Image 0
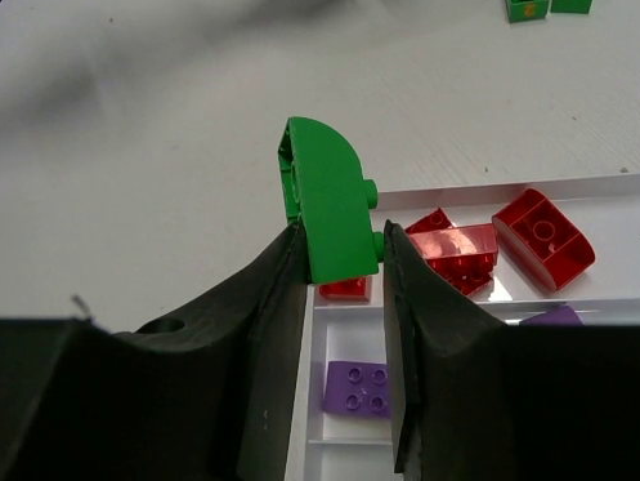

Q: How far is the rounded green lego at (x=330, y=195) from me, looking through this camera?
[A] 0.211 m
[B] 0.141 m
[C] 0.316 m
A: B
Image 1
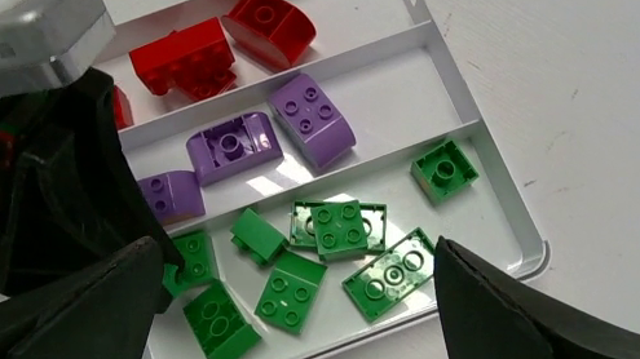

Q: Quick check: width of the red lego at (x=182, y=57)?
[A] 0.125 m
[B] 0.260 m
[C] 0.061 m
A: C
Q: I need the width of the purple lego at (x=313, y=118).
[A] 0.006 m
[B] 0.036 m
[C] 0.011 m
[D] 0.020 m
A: B
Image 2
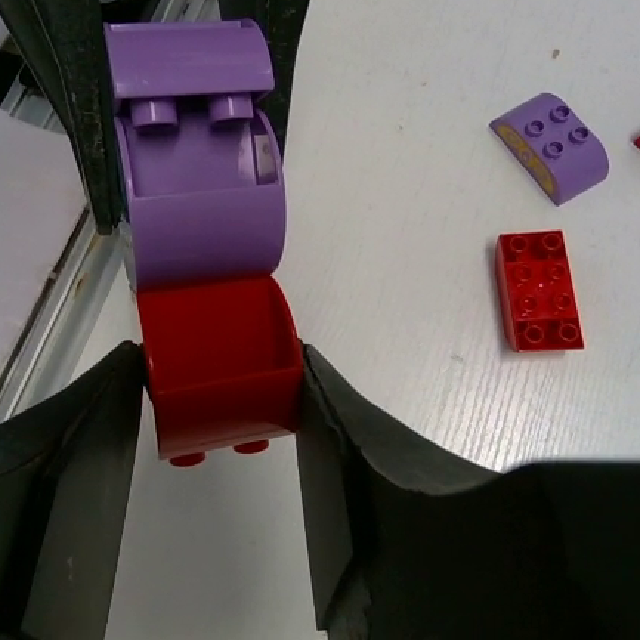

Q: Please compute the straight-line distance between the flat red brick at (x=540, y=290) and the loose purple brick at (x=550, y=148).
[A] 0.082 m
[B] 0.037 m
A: A
